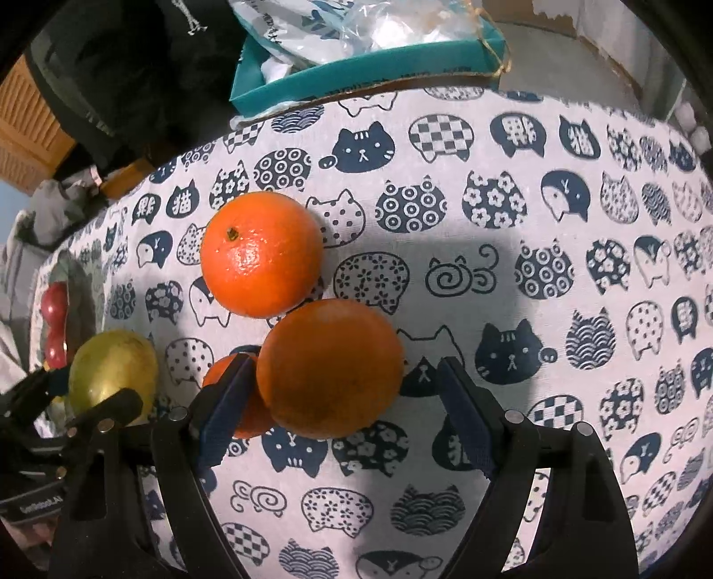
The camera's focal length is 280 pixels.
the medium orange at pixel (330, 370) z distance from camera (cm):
9.2
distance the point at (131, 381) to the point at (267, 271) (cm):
10.6
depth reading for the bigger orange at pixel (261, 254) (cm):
11.6
